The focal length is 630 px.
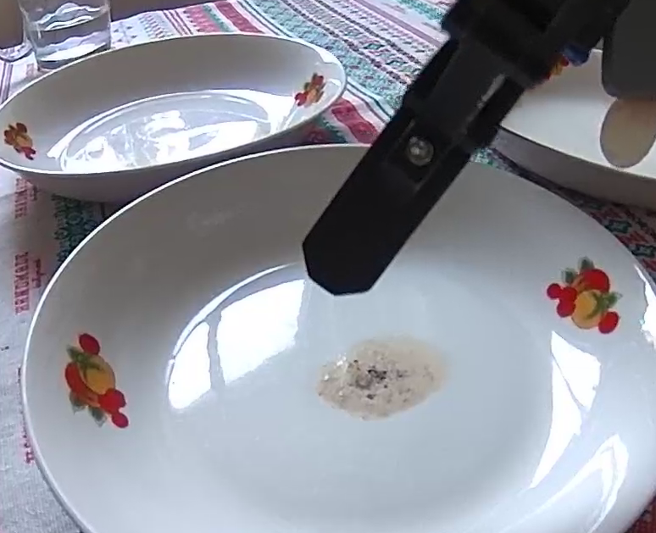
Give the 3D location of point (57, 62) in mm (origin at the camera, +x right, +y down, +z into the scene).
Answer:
(-204, -161, 432)

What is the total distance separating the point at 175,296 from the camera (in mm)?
204

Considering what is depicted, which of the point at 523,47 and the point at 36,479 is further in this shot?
the point at 36,479

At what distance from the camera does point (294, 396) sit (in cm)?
17.8

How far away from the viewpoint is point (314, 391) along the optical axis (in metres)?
0.179

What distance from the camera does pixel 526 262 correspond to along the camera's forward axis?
210mm

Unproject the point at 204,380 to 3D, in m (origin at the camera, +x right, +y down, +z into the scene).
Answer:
(-0.037, 0.033, 0.182)

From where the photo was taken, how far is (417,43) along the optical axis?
0.455m

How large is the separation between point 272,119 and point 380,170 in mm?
215

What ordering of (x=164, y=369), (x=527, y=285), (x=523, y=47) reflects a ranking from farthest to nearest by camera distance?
(x=527, y=285)
(x=164, y=369)
(x=523, y=47)

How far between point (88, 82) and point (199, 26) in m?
0.179

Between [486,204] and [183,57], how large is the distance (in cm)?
22.9

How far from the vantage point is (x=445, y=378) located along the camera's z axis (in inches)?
7.20

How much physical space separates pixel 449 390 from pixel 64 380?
0.357ft

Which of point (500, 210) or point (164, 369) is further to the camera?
point (500, 210)

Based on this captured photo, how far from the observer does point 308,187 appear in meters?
0.236

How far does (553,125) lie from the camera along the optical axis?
34.3 cm

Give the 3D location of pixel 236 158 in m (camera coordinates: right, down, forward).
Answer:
(-0.034, -0.041, 0.234)

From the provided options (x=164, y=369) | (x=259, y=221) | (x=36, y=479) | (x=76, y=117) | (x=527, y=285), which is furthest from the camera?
(x=76, y=117)

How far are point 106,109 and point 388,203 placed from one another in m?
0.267

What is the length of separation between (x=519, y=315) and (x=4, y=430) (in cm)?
17.1

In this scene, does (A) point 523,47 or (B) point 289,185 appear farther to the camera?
(B) point 289,185

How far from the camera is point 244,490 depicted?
152 mm
